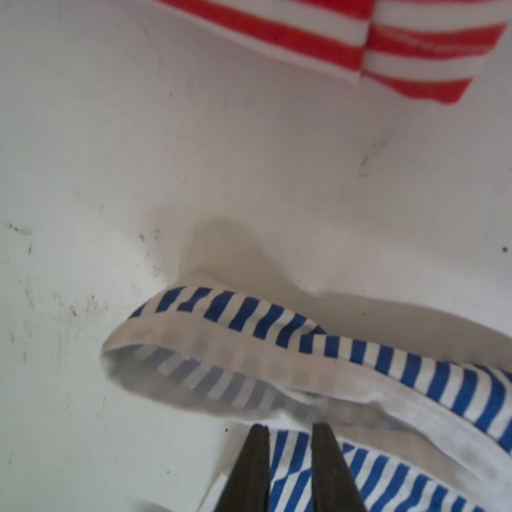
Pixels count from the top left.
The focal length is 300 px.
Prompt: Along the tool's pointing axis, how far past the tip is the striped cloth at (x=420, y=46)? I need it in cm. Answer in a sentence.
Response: The along-axis distance from the fingertips to the striped cloth at (x=420, y=46) works out to 1.7cm.

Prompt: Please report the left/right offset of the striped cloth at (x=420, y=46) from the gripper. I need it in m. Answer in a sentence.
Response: The horizontal offset in the image from the tool tip to the striped cloth at (x=420, y=46) is 0.029m to the right.

